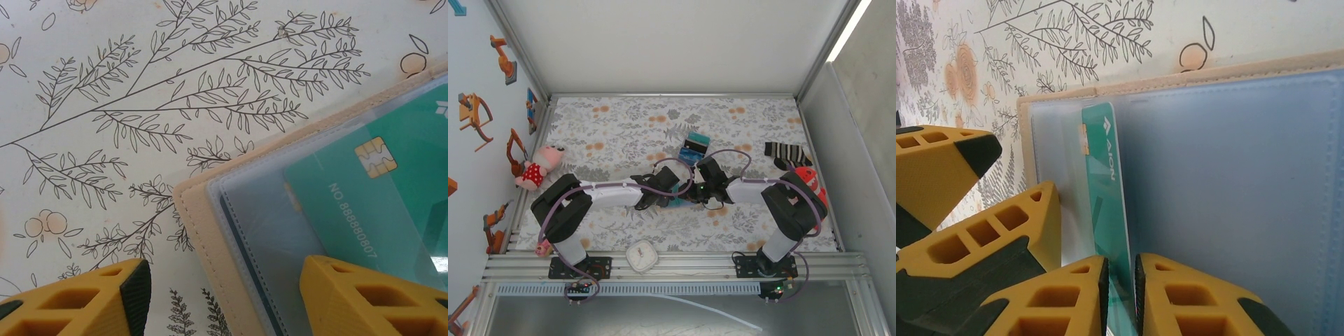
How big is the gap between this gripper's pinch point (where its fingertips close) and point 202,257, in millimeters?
16

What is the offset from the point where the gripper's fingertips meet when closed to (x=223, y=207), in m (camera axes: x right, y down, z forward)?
(-0.001, -0.020, 0.011)

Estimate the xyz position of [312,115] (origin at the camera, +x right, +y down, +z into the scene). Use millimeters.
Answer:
(35, -20, 104)

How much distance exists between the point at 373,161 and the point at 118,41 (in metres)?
0.11

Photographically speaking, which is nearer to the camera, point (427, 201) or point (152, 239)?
point (427, 201)

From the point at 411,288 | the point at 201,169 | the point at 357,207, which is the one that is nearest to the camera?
the point at 411,288

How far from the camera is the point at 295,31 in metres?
0.10

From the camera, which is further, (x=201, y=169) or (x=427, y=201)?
(x=201, y=169)

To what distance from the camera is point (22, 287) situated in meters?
0.12

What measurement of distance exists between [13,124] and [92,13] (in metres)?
0.06

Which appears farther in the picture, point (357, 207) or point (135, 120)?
point (135, 120)

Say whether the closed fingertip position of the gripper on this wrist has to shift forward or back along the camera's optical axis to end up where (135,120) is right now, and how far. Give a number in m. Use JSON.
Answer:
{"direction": "forward", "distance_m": 0.018}

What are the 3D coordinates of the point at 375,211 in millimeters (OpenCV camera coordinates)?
(49, 14, 87)

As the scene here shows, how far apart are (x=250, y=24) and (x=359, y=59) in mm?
44

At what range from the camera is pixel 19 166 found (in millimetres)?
116

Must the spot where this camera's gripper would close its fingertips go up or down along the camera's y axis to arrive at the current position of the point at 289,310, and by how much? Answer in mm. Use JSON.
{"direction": "down", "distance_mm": 18}

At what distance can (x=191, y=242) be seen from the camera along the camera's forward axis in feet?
0.35

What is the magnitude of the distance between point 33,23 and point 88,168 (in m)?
0.07

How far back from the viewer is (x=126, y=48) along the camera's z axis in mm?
113

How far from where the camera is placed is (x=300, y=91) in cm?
10.5

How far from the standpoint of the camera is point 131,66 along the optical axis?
0.368 ft

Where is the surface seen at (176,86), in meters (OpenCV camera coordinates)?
(-0.018, -0.033, 0.110)

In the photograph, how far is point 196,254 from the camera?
0.11 metres

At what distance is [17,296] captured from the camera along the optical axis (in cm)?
6.7

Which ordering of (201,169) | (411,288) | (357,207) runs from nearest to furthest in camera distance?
(411,288) < (357,207) < (201,169)

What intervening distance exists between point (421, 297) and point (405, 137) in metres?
0.05

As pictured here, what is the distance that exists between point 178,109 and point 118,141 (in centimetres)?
2.8
